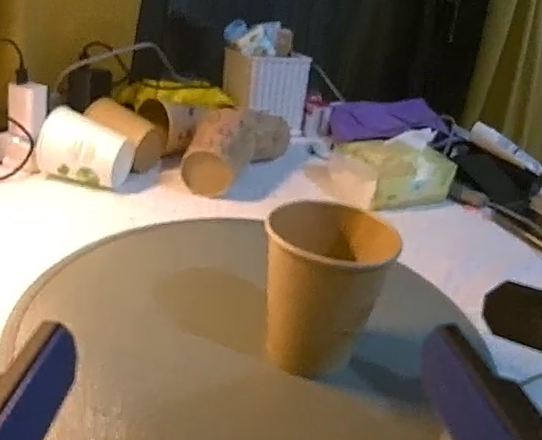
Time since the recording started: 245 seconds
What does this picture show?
A tan paper cup stands upright on a round grey-brown surface, with more paper cups lying on their sides, a white basket, a tissue pack and a purple cloth on a white table behind it.

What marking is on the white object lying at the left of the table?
It has a green printed design near its rim.

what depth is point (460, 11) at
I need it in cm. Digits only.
107.7

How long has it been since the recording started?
It has been 245 seconds since the recording started.

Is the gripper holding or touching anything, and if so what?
Nothing.

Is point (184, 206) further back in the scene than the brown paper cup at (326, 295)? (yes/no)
Yes

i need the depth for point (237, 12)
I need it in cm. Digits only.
74.5

